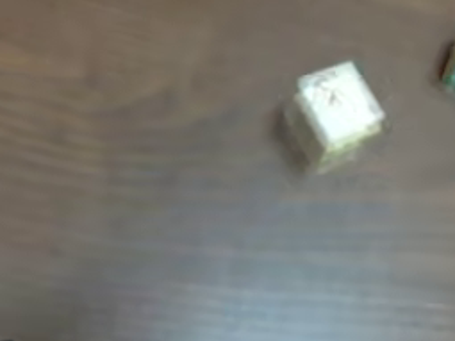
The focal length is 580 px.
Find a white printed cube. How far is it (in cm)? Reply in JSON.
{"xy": [336, 116], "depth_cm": 24.9}
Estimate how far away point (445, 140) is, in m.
0.297
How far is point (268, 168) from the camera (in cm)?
26.5
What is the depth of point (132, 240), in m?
0.236
